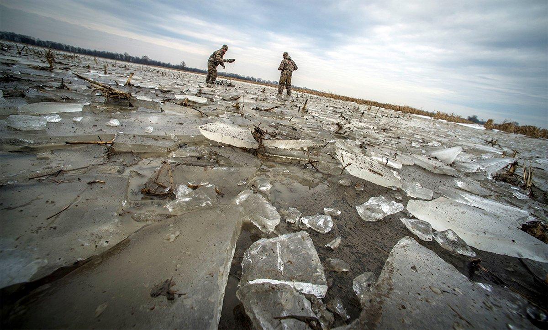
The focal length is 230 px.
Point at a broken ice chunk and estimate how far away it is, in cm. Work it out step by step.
Pixel: (434, 296)
Opposite edges: (375, 286), (521, 312)
Size in the image = sqrt((521 - 375)^2 + (312 - 286)^2) = 148 px
Actual size: about 31.3 cm
Distance from the camera = focal length * actual size / size in the image = 230 * 31.3 / 148 = 48.6 cm
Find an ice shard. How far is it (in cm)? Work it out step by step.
Pixel: (285, 264)
Opposite edges: (243, 256), (322, 270)
Size in the image = sqrt((322 - 243)^2 + (270 - 256)^2) = 80 px
Actual size: about 17.9 cm
Distance from the camera = focal length * actual size / size in the image = 230 * 17.9 / 80 = 51.5 cm
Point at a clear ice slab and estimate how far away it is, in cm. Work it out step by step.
Pixel: (147, 279)
Opposite edges: (14, 327), (234, 246)
Size in the image = sqrt((234 - 14)^2 + (327 - 246)^2) = 234 px
Actual size: about 44.5 cm
Distance from the camera = focal length * actual size / size in the image = 230 * 44.5 / 234 = 43.7 cm
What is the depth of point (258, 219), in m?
0.661
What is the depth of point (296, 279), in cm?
49.9
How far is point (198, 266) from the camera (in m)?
0.487
